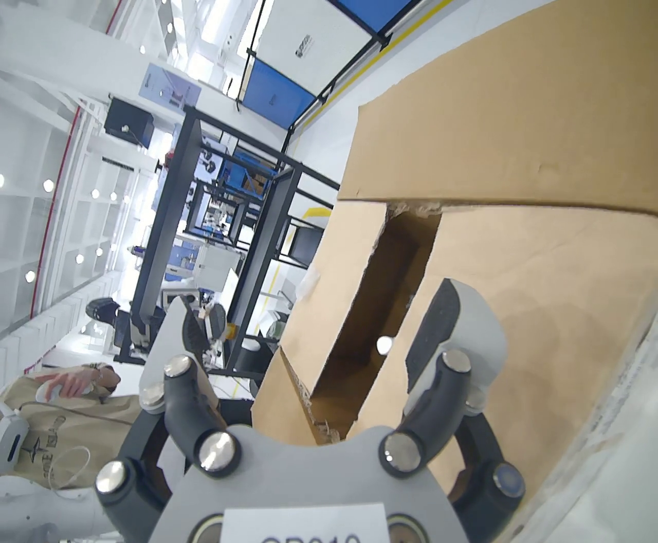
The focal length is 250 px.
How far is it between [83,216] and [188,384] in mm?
5753

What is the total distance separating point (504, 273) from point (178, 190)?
840 mm

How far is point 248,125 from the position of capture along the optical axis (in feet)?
10.315

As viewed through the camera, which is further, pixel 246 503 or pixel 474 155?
pixel 474 155

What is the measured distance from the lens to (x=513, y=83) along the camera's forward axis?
0.137 metres

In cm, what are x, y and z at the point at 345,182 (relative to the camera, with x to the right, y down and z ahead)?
(3.2, -11.8, 32.2)

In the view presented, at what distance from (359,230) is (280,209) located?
0.602 metres

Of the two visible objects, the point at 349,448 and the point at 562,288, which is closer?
the point at 349,448

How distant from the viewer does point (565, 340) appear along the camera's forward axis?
9.9 cm

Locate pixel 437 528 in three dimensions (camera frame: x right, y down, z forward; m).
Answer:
(0.023, 0.050, 0.046)

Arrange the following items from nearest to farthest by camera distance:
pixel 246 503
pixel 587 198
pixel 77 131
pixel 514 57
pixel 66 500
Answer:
pixel 246 503
pixel 587 198
pixel 514 57
pixel 66 500
pixel 77 131

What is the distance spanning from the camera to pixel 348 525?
47 mm

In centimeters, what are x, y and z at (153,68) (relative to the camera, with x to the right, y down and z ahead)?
(-191.7, -237.5, 265.8)

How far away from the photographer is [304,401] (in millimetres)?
278

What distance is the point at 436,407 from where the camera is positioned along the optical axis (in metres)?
0.066

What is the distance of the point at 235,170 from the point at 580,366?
3112 mm

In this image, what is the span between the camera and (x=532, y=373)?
0.109 meters

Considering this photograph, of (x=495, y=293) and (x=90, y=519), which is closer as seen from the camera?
(x=495, y=293)

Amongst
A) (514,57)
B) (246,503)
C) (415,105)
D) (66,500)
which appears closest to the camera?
(246,503)

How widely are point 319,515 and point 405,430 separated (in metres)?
0.027

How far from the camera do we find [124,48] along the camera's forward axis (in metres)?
2.507

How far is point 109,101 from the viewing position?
2.754 m

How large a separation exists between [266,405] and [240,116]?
3624mm
